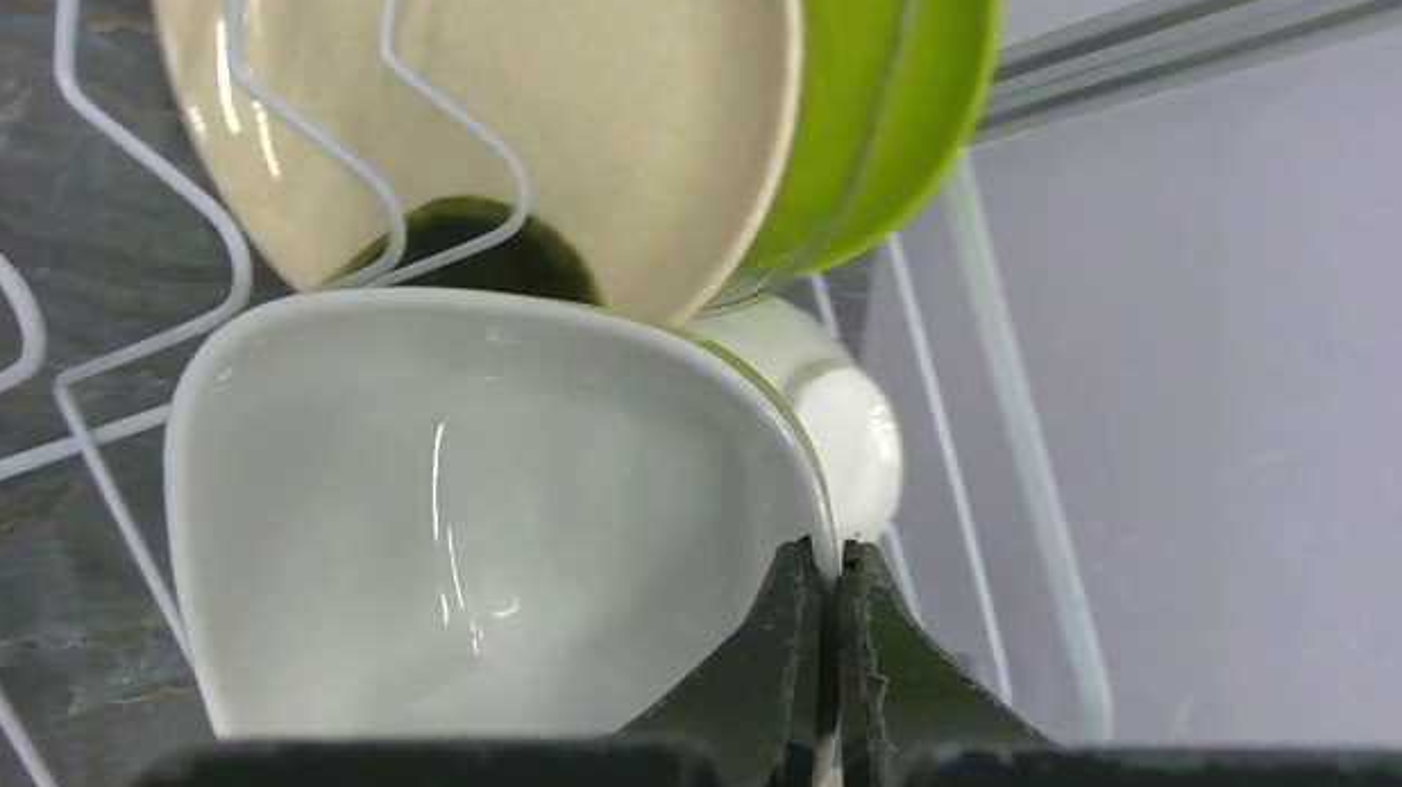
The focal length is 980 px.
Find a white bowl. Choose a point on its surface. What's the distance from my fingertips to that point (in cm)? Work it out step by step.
Where the fingertips would meet: pixel (833, 563), depth ≈ 15.0 cm
White bowl: pixel (491, 488), depth ≈ 17.0 cm
Forward = object depth − fingertip depth = 17.0 − 15.0 = 2.0 cm
Right of the fingertips ≈ -6.0 cm
Down from the fingertips ≈ -1.0 cm
Distance = √(forward² + right² + down²) = √(2.0² + (-6.0)² + (-1.0)²) = 6.4 cm
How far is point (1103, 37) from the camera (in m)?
0.447
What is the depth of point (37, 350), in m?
0.206
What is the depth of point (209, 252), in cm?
23.3
